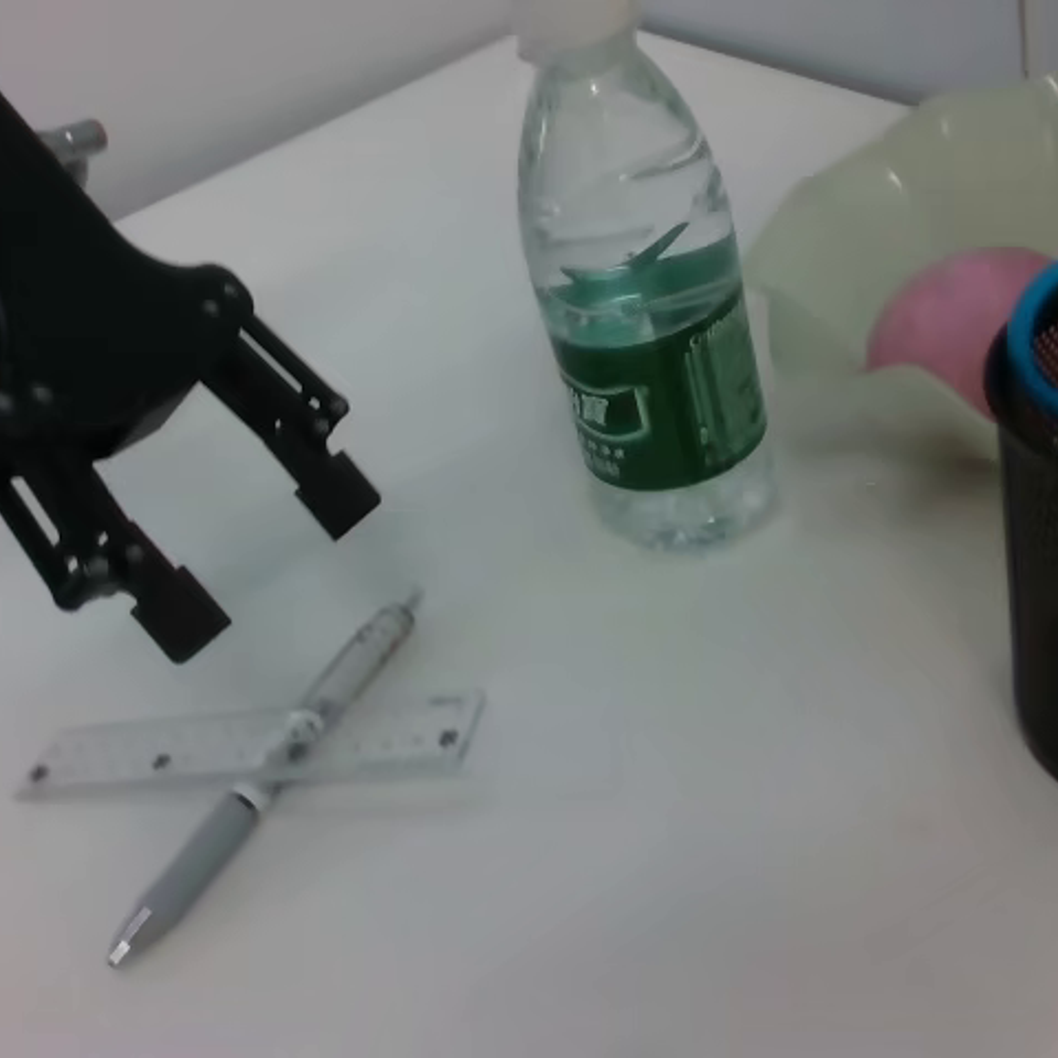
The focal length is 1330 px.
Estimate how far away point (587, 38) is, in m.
0.34
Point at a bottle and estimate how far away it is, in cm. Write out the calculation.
Location: (649, 375)
Edge pixels: (535, 289), (736, 248)
Size in pixels = sqrt((736 - 535)**2 + (289 - 248)**2) = 205 px
Actual size ~ 5.8 cm
Distance from the camera = focal length * actual size / size in pixels = 1330 * 5.8 / 205 = 37.6 cm
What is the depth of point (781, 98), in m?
0.69
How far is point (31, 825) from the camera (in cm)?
42.0
